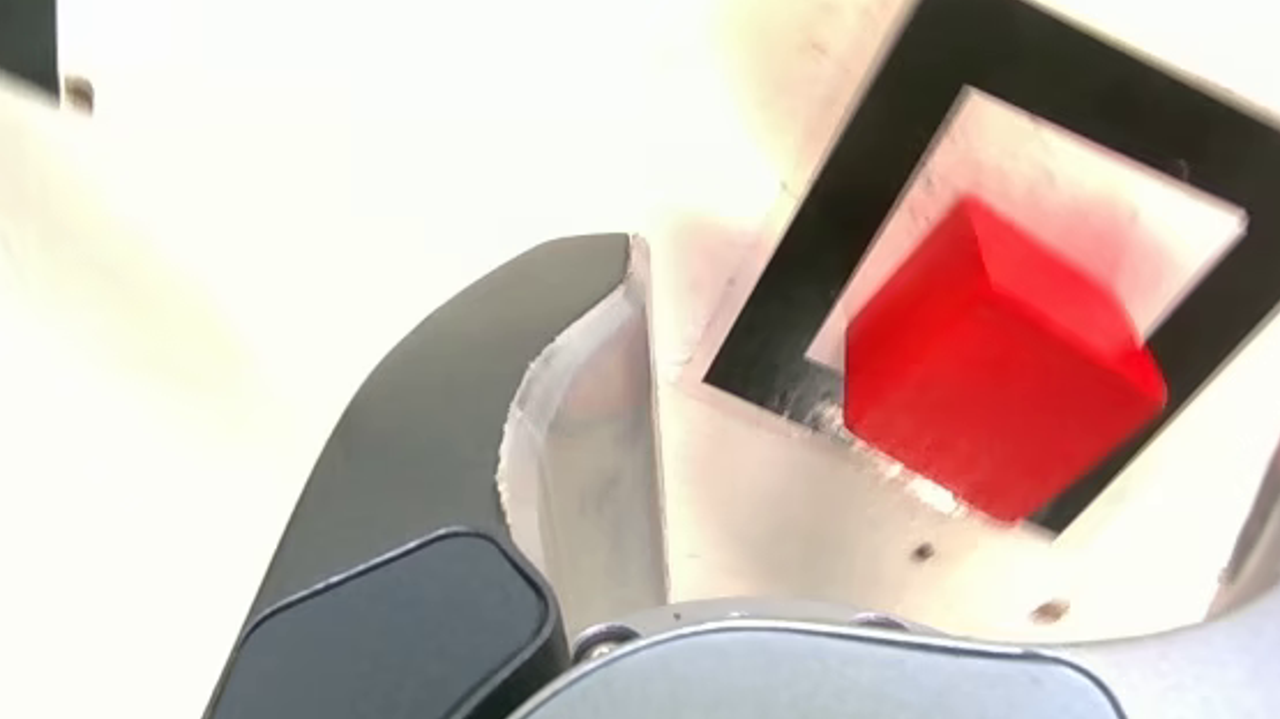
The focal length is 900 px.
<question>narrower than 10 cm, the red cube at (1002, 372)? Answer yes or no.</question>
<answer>Yes.</answer>
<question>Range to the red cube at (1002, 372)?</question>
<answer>15.9 cm.</answer>
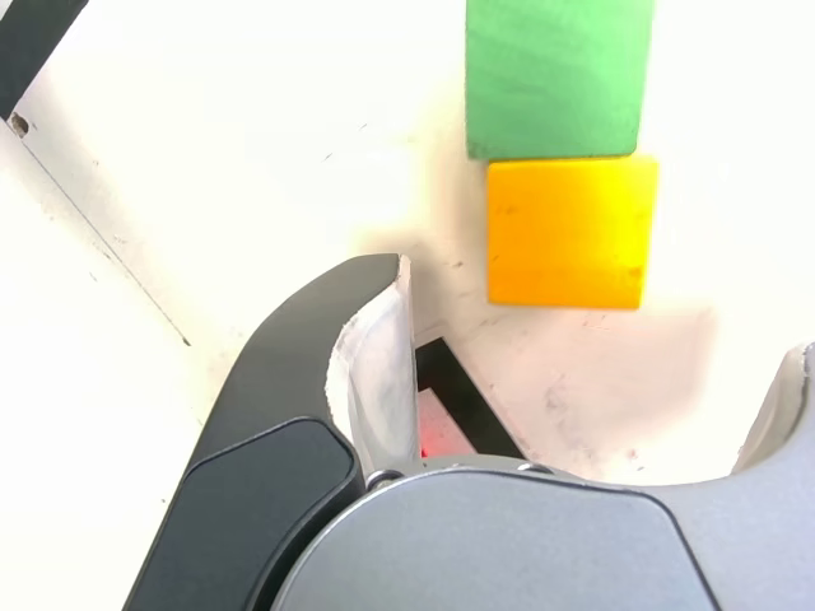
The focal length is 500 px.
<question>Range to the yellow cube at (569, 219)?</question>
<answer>12.4 cm.</answer>
